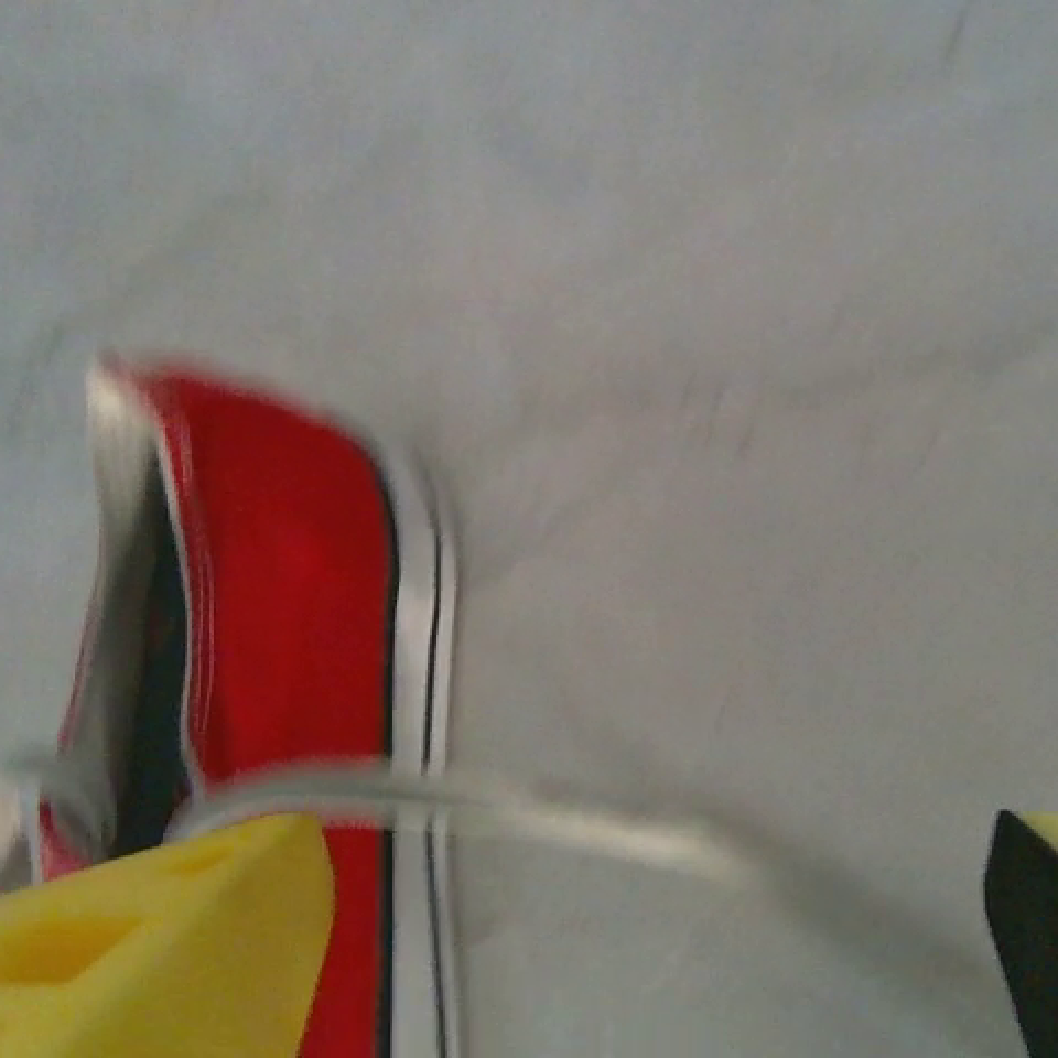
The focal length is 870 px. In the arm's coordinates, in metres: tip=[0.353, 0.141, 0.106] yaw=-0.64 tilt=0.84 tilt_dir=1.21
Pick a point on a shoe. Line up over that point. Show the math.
Shoe: at (272, 611)
Where the gripper would land: (792, 850)
Offset right in the picture ≈ -0.097 m
Offset up in the picture ≈ 0.047 m
Picture right, in the arm's axes = (cos(yaw), sin(yaw)) = (cos(-0.64), sin(-0.64)) = (0.802, -0.597)
Picture up, in the arm's axes = (-sin(yaw), cos(yaw)) = (0.597, 0.802)
Move = offset right × picture right + offset up × picture up = -0.097 × (0.802, -0.597) + 0.047 × (0.597, 0.802) = (-0.050, 0.096) m
New position = tip + move = (0.353, 0.141) + (-0.050, 0.096) = (0.303, 0.237) m
Distance to move = √((-0.050)² + 0.096²) = 0.108 m
Already lined up (within 0.02 m)? 0.108 ≥ 0.02, so no
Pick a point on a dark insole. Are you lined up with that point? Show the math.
Dark insole: at (155, 776)
Where the gripper would land: (792, 850)
Offset right in the picture ≈ -0.111 m
Offset up in the picture ≈ 0.013 m
Picture right, in the arm's axes = (cos(yaw), sin(yaw)) = (cos(-0.64), sin(-0.64)) = (0.802, -0.597)
Picture up, in the arm's axes = (-sin(yaw), cos(yaw)) = (0.597, 0.802)
Move = offset right × picture right + offset up × picture up = -0.111 × (0.802, -0.597) + 0.013 × (0.597, 0.802) = (-0.081, 0.077) m
New position = tip + move = (0.353, 0.141) + (-0.081, 0.077) = (0.272, 0.218) m
Distance to move = √((-0.081)² + 0.077²) = 0.112 m
Lined up (within 0.02 m)? 0.112 ≥ 0.02, so no
